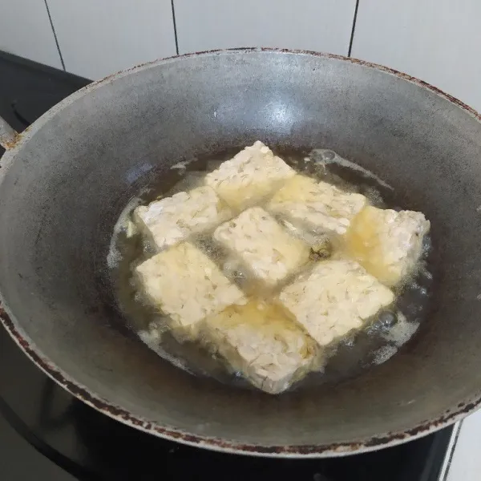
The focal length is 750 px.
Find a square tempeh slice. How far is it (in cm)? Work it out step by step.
Position in the image: (334, 300)
Edge pixels: (284, 309), (390, 289)
Size in pixels = √((390 - 284)² + (309 - 289)²) = 108 px
Real size ≈ 6.6 cm
Distance from the camera = focal length × real size / size in pixels = 750 × 6.6 / 108 = 45.8 cm
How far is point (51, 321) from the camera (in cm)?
40.8
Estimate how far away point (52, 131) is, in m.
0.469
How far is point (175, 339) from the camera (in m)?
0.455
